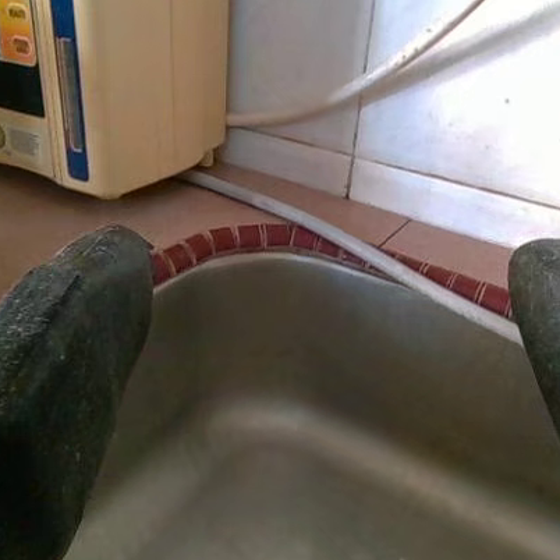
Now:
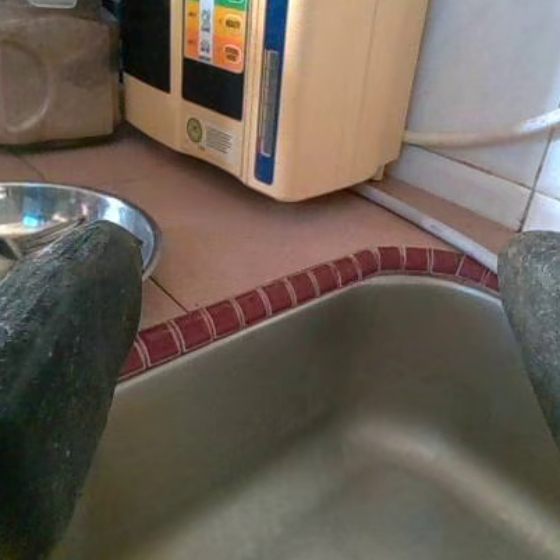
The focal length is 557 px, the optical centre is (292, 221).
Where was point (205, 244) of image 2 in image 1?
[20, 253]
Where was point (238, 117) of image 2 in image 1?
[41, 114]
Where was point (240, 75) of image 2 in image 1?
[35, 69]
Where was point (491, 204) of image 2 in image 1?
[318, 174]
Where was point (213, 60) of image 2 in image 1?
[3, 55]
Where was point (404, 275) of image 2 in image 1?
[240, 253]
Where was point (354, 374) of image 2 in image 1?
[206, 361]
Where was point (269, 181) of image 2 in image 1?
[85, 178]
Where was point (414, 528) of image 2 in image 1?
[286, 499]
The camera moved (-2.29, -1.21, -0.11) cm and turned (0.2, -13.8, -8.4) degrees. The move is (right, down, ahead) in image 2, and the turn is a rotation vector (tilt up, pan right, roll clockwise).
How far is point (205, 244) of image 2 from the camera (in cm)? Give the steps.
In image 1: (20, 253)
Lens distortion: small
Corrected for the turn = (20, 253) rotated by (-0.2, 13.8, 8.4) degrees = (169, 225)
Disparity in x = 169 − 205 = -36 px
Pixels from centre = 169 − 292 = -123 px
Depth = (focal length × move right − pixels from centre × move ahead) ÷ disparity = (557 × (-2.29) − (-123) × (-0.11)) ÷ (-36) = (-1275.53 − 13.53) ÷ (-36) = -1289.06 ÷ (-36) = 35.8 cm
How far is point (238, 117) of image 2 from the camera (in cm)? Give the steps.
In image 1: (41, 114)
Lens distortion: small
Corrected for the turn = (41, 114) rotated by (-0.2, 13.8, 8.4) degrees = (205, 100)
Disparity in x = 205 − 238 = -33 px
Pixels from centre = 205 − 292 = -87 px
Depth = (focal length × move right − pixels from centre × move ahead) ÷ disparity = (557 × (-2.29) − (-87) × (-0.11)) ÷ (-33) = (-1275.53 − 9.57) ÷ (-33) = -1285.1 ÷ (-33) = 38.9 cm
